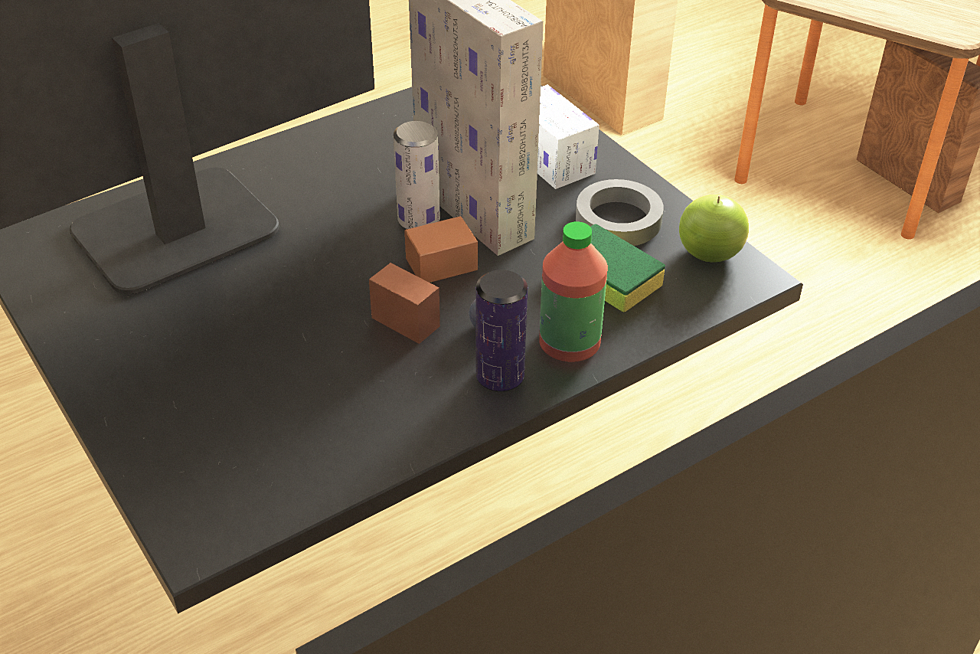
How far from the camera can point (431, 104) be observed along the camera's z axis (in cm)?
148.4

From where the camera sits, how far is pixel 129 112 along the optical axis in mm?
1391

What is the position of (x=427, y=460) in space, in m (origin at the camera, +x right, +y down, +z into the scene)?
(-0.064, 0.137, 1.259)

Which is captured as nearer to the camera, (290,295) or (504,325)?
(504,325)

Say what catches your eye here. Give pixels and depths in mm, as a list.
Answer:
- bottle [573,296]: 1302 mm
- monitor [159,112]: 1390 mm

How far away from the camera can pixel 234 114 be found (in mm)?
1487

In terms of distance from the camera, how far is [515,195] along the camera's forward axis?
1.458 meters

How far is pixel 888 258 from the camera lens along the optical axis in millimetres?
2560

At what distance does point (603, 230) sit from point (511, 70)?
0.250 metres

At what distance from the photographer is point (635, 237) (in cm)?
151.0

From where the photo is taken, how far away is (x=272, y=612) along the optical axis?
6.264 ft

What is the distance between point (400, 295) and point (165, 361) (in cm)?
27.0

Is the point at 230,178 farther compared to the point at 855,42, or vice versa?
the point at 855,42

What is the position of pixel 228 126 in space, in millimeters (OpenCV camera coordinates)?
(-317, -243, 1491)

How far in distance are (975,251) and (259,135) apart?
5.288 feet

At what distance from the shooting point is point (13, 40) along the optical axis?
4.152ft

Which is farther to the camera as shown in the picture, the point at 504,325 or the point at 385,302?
the point at 385,302

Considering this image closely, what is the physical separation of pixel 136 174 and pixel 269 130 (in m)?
1.474
